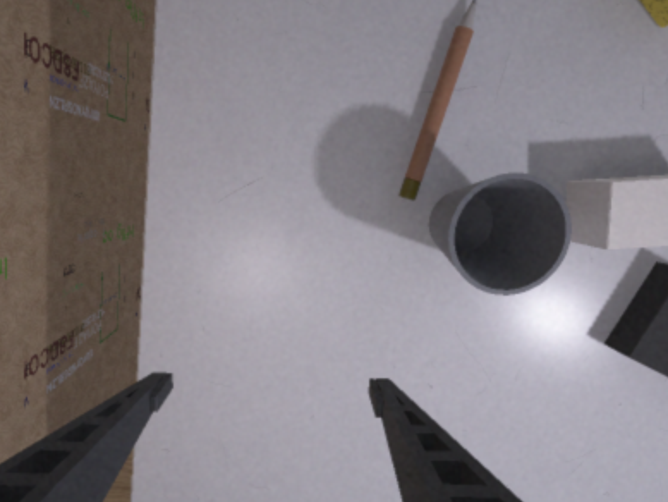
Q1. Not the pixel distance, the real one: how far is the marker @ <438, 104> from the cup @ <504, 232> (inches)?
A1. 3.8

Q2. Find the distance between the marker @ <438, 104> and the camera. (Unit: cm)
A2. 29.8

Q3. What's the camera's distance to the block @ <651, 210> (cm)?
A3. 28.3

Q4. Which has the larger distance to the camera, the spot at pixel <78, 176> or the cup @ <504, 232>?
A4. spot at pixel <78, 176>

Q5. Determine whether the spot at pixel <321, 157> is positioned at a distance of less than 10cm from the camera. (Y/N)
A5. N

